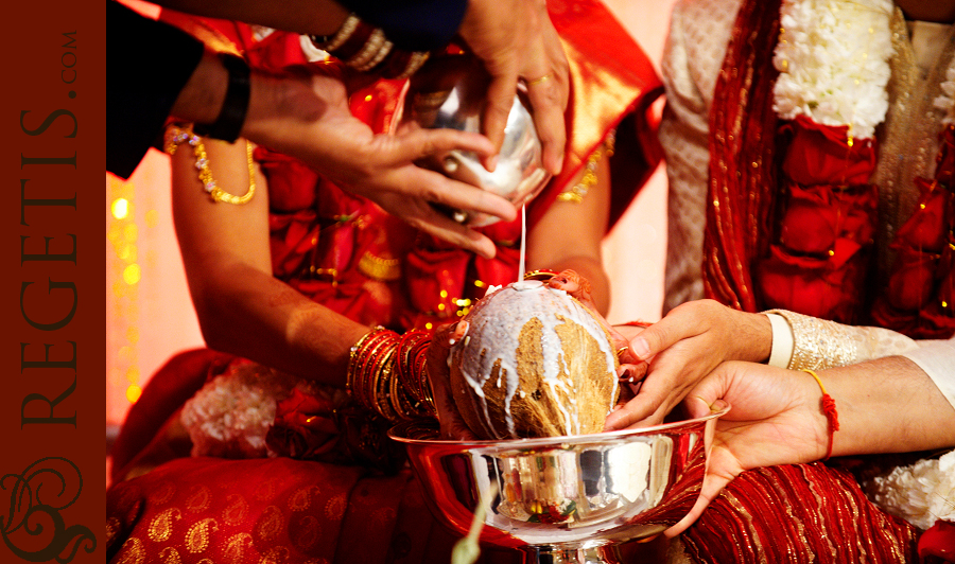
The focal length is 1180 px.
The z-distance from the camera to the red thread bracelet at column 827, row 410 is 86 cm.
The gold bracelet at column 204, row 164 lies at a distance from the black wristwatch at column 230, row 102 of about 27 cm.
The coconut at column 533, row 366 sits 71 cm from the camera.
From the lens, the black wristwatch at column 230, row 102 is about 82 cm away.
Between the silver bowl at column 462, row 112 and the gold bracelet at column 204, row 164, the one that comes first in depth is the silver bowl.
